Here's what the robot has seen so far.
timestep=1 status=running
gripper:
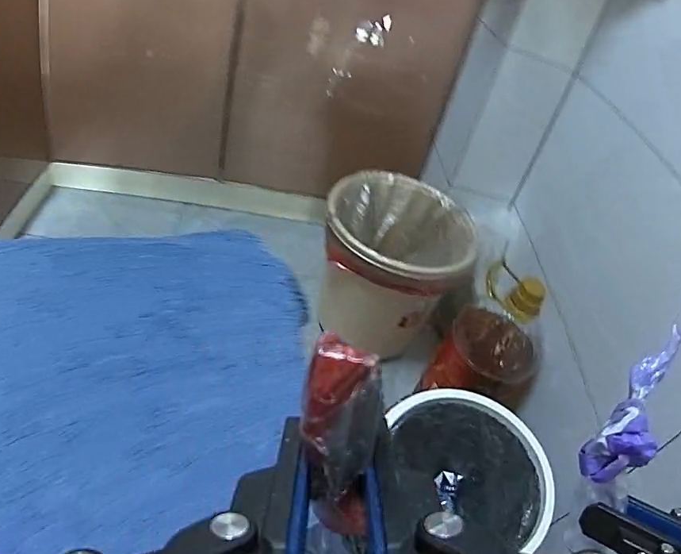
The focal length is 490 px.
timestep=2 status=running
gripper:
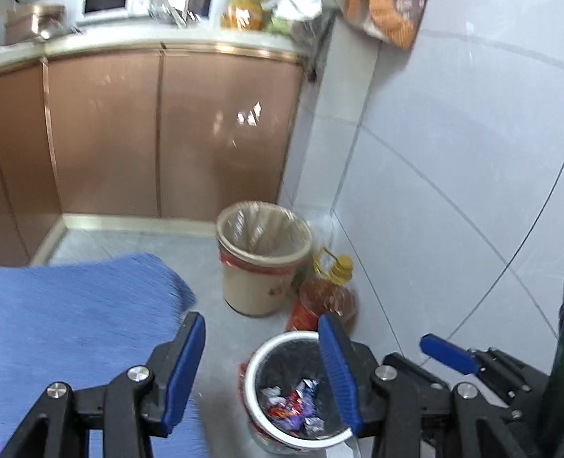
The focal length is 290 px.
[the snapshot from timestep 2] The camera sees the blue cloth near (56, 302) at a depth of 27 centimetres.
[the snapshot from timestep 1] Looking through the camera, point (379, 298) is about 81 centimetres away.
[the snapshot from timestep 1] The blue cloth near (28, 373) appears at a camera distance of 28 centimetres.
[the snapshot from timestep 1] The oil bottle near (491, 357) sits 72 centimetres from the camera.
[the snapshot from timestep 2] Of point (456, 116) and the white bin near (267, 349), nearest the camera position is point (456, 116).
